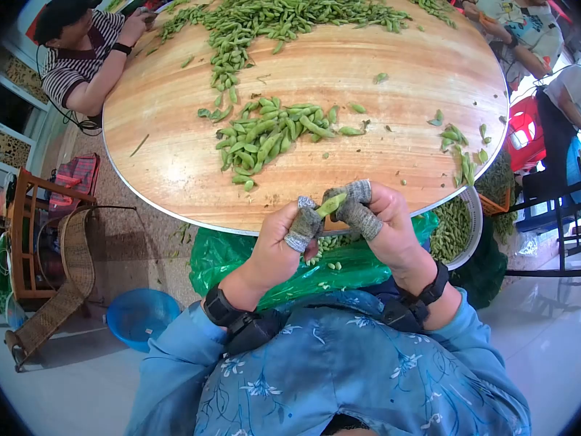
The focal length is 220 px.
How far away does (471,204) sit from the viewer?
29.53 inches

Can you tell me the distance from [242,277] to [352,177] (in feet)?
0.62

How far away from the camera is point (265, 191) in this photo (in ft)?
0.99

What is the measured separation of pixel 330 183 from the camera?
293mm

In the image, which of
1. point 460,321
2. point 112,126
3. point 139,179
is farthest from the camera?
point 112,126

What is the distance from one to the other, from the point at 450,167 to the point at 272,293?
1.291ft

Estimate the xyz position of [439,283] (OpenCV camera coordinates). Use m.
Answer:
(0.173, 0.078, 0.211)

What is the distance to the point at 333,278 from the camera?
16.27 inches

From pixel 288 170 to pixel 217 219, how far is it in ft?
0.40

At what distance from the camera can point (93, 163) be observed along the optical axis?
126.1 centimetres

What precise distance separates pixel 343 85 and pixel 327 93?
33 millimetres

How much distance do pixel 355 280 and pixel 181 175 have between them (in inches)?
14.19

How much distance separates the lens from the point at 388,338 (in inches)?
7.14

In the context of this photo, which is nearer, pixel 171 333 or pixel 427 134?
pixel 171 333

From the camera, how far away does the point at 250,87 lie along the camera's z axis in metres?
0.33

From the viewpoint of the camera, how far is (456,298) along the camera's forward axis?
8.63 inches

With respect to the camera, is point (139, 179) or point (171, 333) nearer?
point (171, 333)

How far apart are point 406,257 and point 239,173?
24.1 cm

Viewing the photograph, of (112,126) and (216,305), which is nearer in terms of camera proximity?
(216,305)

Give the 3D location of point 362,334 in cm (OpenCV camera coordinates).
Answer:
(7.3, 12.0, 19.7)

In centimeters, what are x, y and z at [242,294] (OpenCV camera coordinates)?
(-5.2, 8.1, 22.5)

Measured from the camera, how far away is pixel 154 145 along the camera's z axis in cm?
34.6

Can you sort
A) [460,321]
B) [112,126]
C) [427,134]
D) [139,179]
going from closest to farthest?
[460,321], [427,134], [139,179], [112,126]
